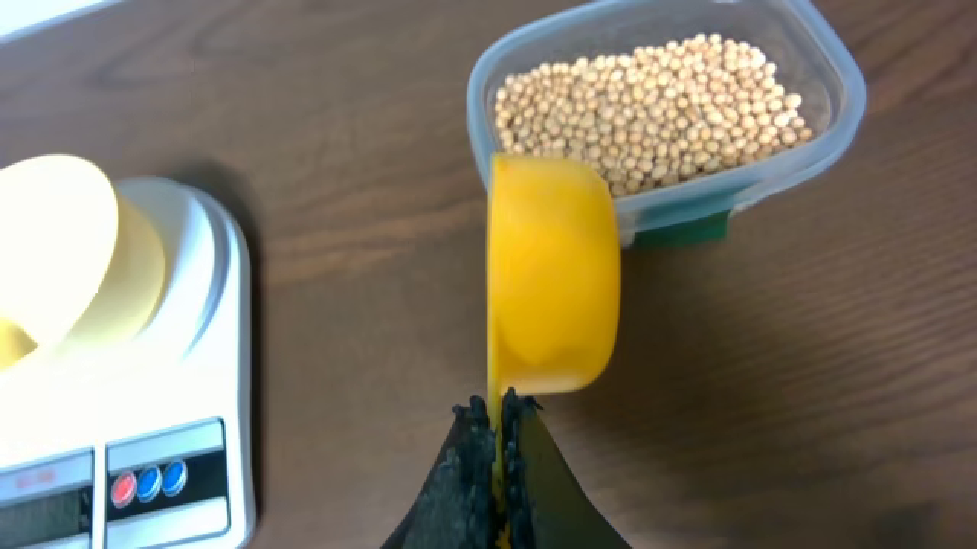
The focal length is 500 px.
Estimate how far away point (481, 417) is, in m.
0.092
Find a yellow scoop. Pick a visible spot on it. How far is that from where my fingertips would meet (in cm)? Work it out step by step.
Where the fingertips would meet: pixel (482, 453), depth: about 9.5 cm
Yellow scoop: pixel (554, 249), depth: about 10.8 cm
Forward = object depth - fingertip depth = 10.8 - 9.5 = 1.3 cm
Right of the fingertips: about 1.6 cm
Down from the fingertips: about -4.0 cm
Distance = sqrt(forward^2 + right^2 + down^2) = sqrt(1.3^2 + 1.6^2 + (-4.0)^2) = 4.5 cm
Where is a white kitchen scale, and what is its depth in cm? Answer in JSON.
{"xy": [127, 414], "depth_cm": 25.8}
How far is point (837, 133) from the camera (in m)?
0.192
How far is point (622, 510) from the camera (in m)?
0.217
